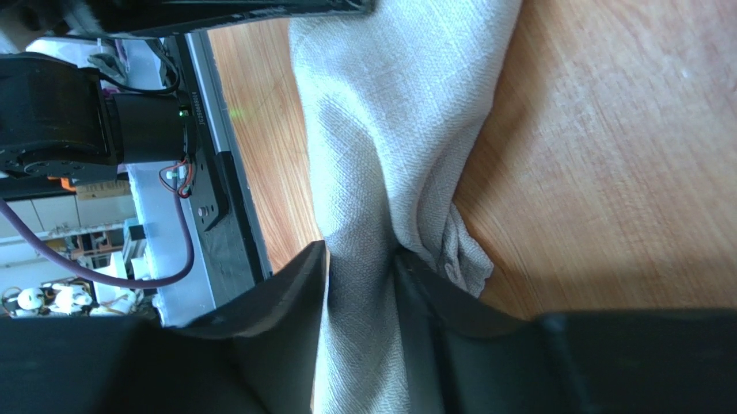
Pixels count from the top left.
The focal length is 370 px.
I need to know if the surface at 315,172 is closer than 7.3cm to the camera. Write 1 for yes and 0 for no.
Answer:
0
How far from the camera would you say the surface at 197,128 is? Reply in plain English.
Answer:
The surface at 197,128 appears at a camera distance of 33.8cm.
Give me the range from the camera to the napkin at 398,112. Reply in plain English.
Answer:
Judging by eye, the napkin at 398,112 is 11.5cm from the camera.
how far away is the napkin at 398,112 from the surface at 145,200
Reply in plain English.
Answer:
The Euclidean distance from the surface at 145,200 to the napkin at 398,112 measures 70.7cm.
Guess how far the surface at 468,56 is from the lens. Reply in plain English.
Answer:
The depth at the surface at 468,56 is 10.4cm.
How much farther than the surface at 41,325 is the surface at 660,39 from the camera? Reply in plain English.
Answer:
The surface at 660,39 is more remote from the camera than the surface at 41,325 by 4.9cm.
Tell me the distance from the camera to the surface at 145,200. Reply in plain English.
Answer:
The depth of the surface at 145,200 is 68.6cm.
